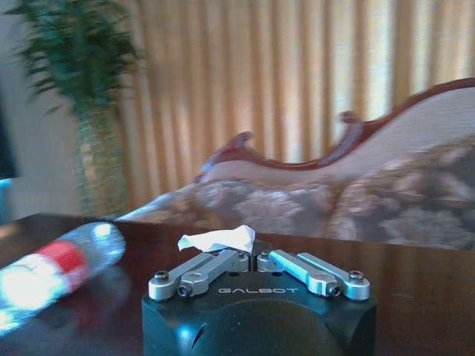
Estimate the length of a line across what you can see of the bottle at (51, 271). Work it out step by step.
Real size ≈ 5.6 cm
Edges: (37, 250), (66, 294)
Apparent size = sqrt((66 - 37)^2 + (294 - 250)^2) = 53 px
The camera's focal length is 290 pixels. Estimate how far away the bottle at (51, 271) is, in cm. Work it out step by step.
Distance from the camera = focal length * real size / apparent size = 290 * 5.6 / 53 = 30.6 cm
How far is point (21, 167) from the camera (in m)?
2.264
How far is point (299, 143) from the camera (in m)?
2.086
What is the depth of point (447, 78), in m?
1.730
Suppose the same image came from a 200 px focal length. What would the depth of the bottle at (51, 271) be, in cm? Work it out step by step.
Distance from the camera = focal length * real size / apparent size = 200 * 5.6 / 53 = 21.1 cm
